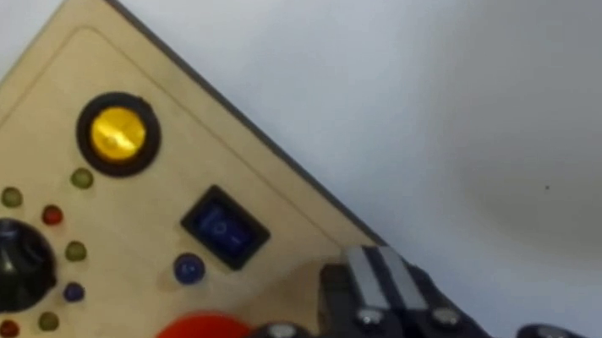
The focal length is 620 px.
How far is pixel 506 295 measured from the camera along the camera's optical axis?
199mm

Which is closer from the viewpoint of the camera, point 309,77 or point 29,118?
point 29,118

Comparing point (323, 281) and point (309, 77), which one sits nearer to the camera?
point (323, 281)

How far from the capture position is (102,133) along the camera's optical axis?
0.162 m

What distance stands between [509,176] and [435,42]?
0.046 metres

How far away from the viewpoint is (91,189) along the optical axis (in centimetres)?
16.5

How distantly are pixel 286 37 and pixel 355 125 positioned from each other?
0.033 metres

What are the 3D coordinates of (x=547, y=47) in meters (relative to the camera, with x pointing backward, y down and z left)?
(-0.190, -0.035, -0.071)

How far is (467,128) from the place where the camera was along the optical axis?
0.631 feet

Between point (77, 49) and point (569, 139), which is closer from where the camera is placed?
point (77, 49)

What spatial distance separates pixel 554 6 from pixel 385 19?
4.8 centimetres

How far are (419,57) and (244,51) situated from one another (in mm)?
52

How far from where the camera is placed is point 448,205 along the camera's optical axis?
19.5 cm

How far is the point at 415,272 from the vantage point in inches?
6.81

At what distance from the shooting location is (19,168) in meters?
0.164

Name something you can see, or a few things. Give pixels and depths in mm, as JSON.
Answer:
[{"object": "blue switch", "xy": [226, 227], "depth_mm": 166}, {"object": "yellow button", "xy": [118, 133], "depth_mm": 162}, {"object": "wooden board", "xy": [127, 276], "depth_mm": 168}]

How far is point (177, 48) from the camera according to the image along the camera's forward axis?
188mm

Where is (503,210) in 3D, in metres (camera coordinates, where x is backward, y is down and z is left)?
(-0.195, 0.013, -0.062)
